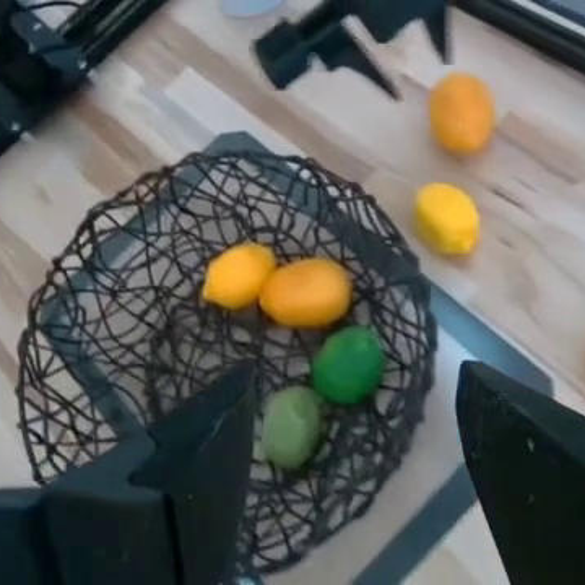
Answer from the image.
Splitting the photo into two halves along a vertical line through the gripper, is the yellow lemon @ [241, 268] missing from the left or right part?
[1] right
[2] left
[1] right
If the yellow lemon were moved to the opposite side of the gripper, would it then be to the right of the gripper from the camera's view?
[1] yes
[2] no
[1] yes
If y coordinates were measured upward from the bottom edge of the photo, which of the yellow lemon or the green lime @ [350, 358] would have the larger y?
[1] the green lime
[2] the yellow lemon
[2] the yellow lemon
